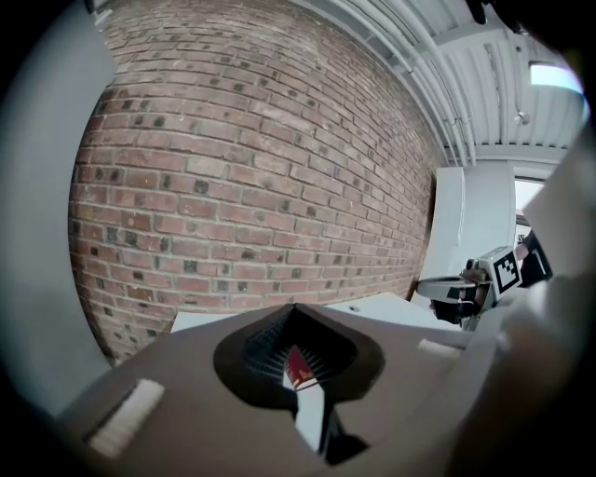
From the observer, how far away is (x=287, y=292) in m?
0.524

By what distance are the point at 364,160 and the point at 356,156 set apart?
6.0 centimetres

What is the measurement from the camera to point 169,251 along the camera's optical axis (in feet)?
1.074

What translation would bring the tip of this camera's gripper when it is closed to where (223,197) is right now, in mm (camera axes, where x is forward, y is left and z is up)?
(262, 218, 169)

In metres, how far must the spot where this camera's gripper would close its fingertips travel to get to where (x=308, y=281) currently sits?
0.470

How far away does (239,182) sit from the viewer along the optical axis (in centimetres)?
38.3

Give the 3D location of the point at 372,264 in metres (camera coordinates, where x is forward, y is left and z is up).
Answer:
(0.745, -0.438, -0.156)

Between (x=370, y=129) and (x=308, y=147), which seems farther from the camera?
(x=370, y=129)

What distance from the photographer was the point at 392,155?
2.231 ft

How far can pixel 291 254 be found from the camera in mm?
501

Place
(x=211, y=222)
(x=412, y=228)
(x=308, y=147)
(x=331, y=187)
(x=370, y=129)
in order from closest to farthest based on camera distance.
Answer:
(x=211, y=222) < (x=308, y=147) < (x=331, y=187) < (x=370, y=129) < (x=412, y=228)

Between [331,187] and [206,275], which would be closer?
[206,275]

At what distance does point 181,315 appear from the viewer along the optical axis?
34.6 cm

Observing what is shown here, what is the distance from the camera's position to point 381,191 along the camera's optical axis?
67.1cm

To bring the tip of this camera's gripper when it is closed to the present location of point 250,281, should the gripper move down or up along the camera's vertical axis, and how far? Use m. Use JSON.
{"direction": "down", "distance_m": 0.099}

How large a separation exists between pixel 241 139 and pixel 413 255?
1.478m

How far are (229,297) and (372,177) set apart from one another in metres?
0.815

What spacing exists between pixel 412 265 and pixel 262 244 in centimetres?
134.3

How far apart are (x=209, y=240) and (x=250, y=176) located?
8.95 inches

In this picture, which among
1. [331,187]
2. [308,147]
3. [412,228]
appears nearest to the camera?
[308,147]

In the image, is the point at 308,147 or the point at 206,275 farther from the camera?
the point at 308,147

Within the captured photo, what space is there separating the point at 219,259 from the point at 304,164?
16.56 inches

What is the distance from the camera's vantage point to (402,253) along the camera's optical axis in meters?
0.916

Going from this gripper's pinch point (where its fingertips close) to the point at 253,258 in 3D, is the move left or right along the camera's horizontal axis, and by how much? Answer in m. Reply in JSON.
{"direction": "left", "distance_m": 0.148}

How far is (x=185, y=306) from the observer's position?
0.366 meters

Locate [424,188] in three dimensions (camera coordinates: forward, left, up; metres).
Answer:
(0.972, -1.145, 0.436)

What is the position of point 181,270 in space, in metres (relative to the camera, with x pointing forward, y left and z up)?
(0.349, 0.350, -0.102)
